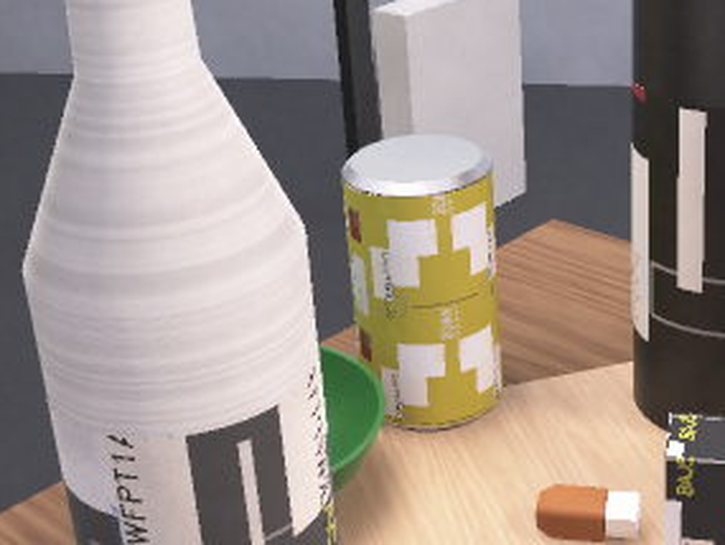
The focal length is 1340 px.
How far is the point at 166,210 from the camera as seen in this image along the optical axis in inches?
12.90

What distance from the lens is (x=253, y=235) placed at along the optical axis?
1.110 feet

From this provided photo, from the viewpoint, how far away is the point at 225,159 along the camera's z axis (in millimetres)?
336

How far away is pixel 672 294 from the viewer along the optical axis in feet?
1.847

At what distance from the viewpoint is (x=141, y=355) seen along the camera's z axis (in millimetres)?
334

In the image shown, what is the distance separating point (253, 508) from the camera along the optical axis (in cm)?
36.0

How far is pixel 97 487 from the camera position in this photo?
0.358 m

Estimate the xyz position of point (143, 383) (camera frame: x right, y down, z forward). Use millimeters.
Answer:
(-55, 28, 337)

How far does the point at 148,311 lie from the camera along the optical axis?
0.328m

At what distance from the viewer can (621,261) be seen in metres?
0.757
